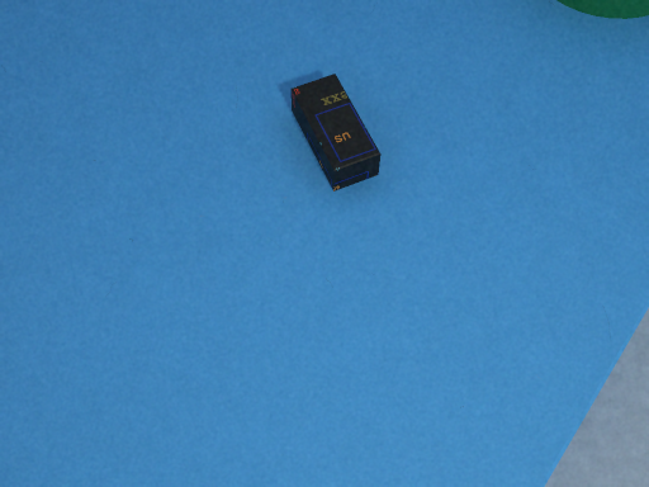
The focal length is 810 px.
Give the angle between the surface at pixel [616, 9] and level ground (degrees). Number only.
90
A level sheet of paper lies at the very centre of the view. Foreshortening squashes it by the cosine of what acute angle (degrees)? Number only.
28
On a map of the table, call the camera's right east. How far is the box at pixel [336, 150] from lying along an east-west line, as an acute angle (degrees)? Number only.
66
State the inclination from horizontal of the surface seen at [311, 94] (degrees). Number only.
0
